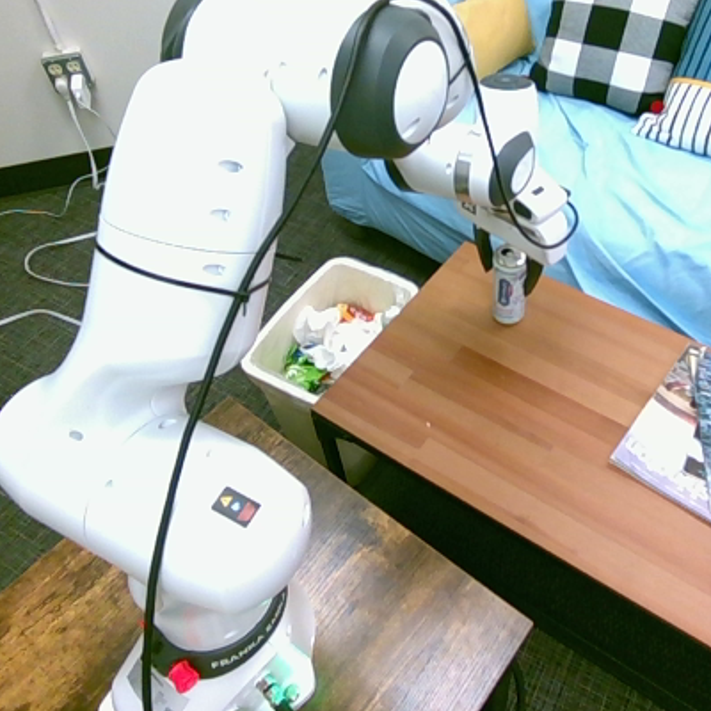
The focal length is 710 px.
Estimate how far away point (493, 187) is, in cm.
84.3
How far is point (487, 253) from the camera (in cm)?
111.9
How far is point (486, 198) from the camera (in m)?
0.859
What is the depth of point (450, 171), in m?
0.855
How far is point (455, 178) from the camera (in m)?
0.856
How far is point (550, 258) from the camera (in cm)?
98.3
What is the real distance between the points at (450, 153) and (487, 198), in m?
0.070
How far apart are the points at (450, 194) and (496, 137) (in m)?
0.092
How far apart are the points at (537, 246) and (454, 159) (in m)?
0.208
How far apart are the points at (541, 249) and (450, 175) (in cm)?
20.1
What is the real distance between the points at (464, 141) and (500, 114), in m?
0.056
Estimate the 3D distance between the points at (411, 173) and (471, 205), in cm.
20.8
